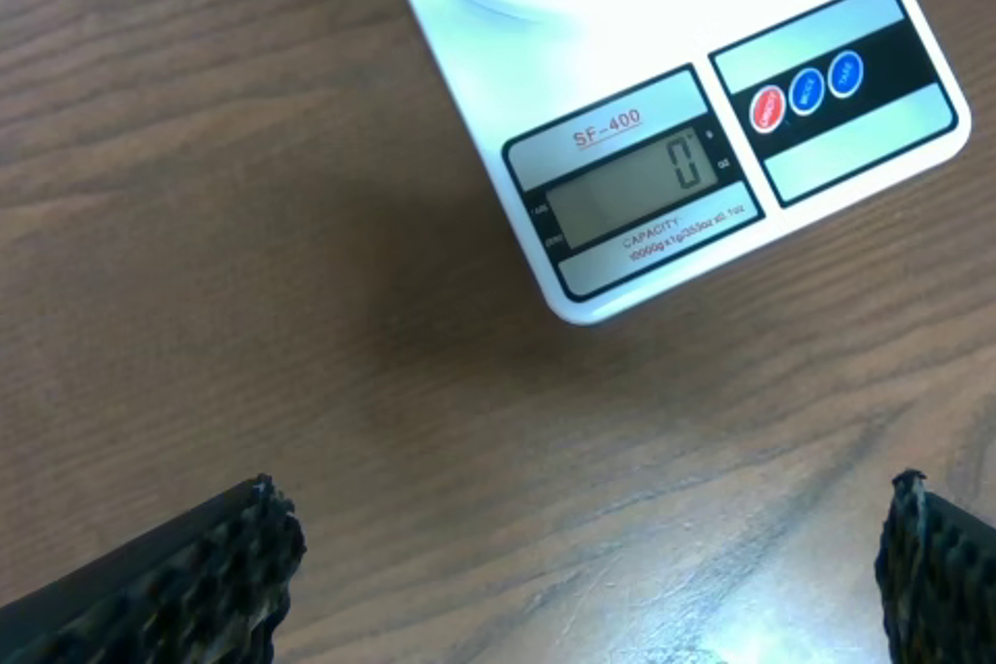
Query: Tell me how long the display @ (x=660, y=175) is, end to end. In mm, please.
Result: 51 mm
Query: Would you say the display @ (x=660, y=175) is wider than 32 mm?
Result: no
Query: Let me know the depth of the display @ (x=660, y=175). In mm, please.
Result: 212 mm
